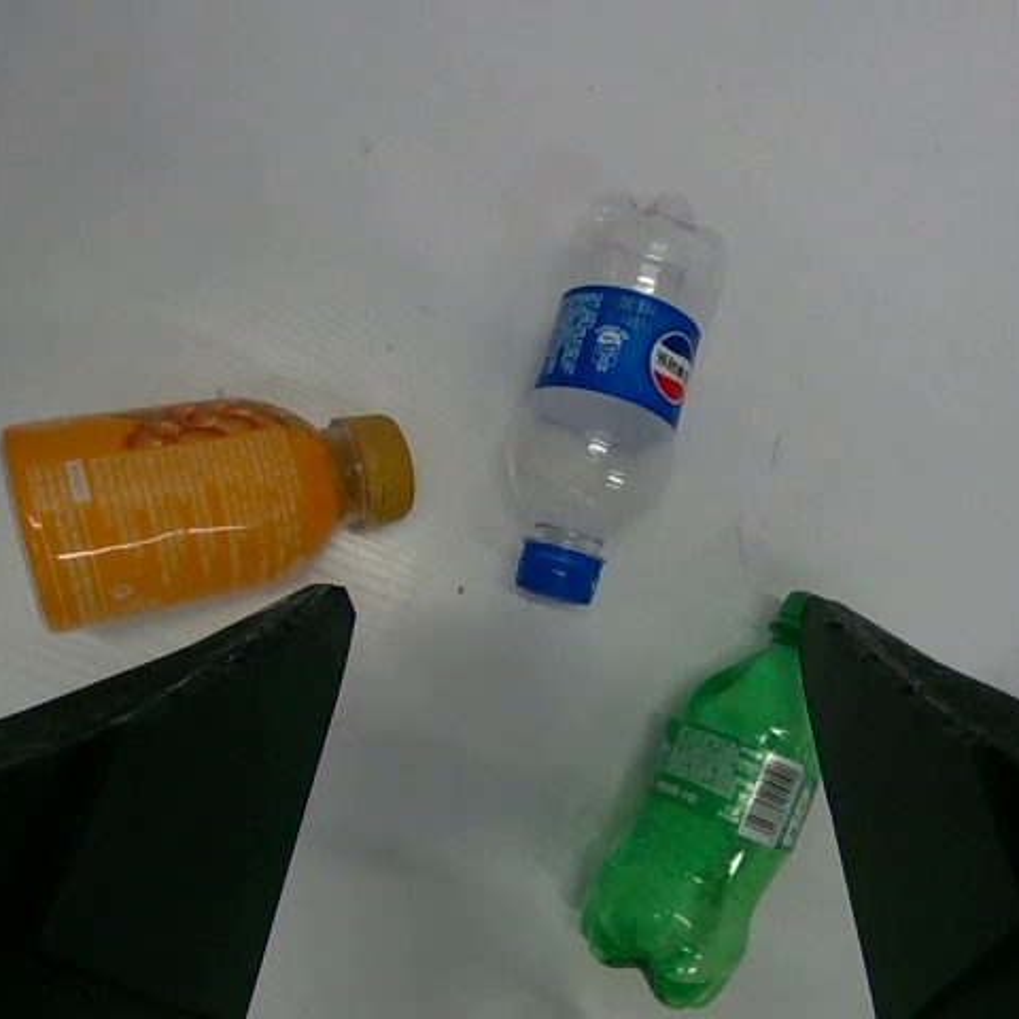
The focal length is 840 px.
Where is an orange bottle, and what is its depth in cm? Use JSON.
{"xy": [158, 508], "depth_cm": 23.4}
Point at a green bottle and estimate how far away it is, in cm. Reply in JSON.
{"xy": [676, 892], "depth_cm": 29.7}
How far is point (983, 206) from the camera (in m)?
0.429
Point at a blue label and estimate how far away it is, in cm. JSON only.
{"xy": [625, 344], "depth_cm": 29.7}
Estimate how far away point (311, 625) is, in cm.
13.3
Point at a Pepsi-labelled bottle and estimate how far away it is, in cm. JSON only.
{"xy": [591, 455], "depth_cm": 30.3}
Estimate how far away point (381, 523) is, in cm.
29.7
